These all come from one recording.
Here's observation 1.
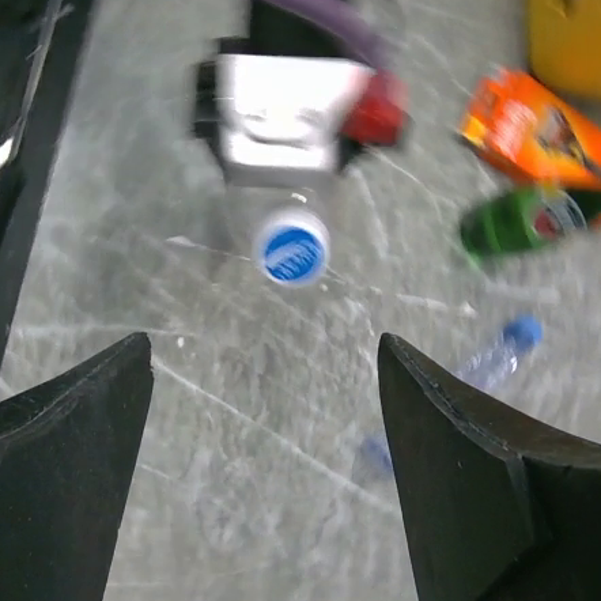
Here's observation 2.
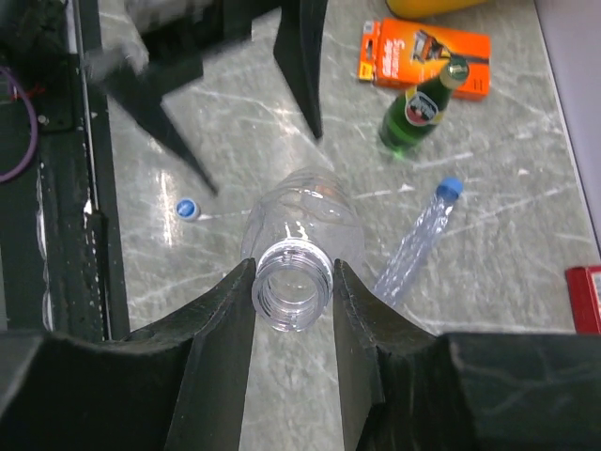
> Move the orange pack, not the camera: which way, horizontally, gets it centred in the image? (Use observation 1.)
left
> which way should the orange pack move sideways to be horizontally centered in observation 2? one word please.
left
